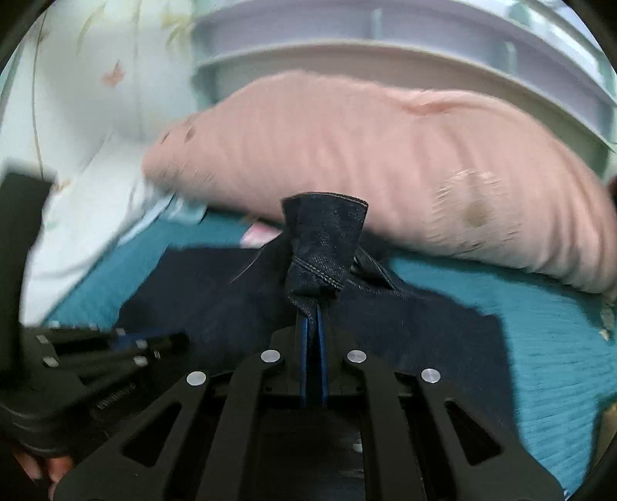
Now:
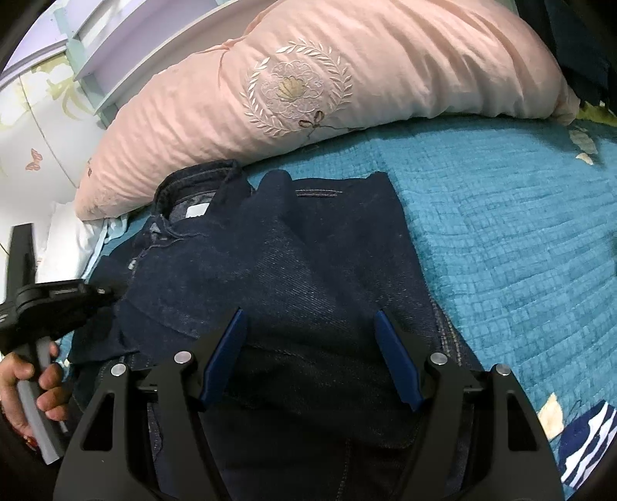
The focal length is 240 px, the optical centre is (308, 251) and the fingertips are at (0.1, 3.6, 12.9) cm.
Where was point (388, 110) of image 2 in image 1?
[516, 261]
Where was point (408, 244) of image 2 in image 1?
[506, 382]
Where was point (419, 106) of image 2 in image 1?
[532, 266]
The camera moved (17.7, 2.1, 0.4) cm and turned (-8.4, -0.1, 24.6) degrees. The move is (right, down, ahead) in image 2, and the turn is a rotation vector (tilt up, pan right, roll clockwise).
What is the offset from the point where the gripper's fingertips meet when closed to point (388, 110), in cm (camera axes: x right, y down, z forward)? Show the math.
Same point in image 1: (516, 261)
Lens distortion: too large to triangulate
Estimated depth ≈ 23.5 cm
Right of the camera ≈ 9.5 cm
Down from the camera ≈ -16.6 cm
From the fingertips = (right, down, depth) − fingertips = (9.5, -16.6, 23.5) − (0.1, 3.6, 12.9) = (9.4, -20.2, 10.6) cm
Would the fingertips close on that exact spot? no
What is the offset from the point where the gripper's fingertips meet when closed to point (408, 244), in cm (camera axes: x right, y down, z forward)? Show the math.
Same point in image 1: (506, 382)
Lens distortion: too large to triangulate
Estimated depth ≈ 14.9 cm
Right of the camera ≈ 6.7 cm
Down from the camera ≈ -0.5 cm
From the fingertips = (right, down, depth) − fingertips = (6.7, -0.5, 14.9) − (0.1, 3.6, 12.9) = (6.6, -4.1, 2.0) cm
Would the fingertips close on that exact spot? no
